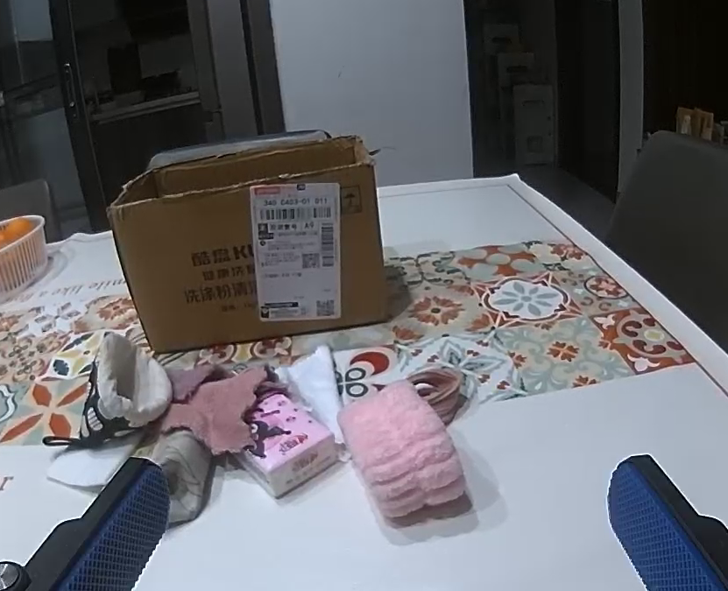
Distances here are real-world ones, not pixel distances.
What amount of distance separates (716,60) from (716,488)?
2.827 metres

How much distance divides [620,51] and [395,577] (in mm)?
2946

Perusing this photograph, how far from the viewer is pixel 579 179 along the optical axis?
131.25 inches

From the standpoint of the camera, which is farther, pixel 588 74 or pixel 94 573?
pixel 588 74

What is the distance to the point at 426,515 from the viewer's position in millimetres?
296

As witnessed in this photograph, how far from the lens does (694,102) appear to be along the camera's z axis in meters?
2.282

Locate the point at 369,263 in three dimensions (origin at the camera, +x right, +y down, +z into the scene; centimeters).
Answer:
(0.5, -2.8, 46.7)

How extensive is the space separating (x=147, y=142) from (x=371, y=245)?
3.457 m

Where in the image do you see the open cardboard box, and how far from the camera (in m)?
[249,252], 0.449 m

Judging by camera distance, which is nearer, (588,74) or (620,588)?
(620,588)

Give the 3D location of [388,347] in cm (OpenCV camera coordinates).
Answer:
(2.1, 4.4, 46.1)

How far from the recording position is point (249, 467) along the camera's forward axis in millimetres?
332

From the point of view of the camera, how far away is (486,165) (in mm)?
3513

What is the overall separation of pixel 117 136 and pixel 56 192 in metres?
1.839

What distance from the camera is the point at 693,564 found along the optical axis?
0.216ft

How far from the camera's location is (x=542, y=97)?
11.225ft

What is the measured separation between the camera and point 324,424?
1.222 ft

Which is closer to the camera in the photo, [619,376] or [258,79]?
[619,376]
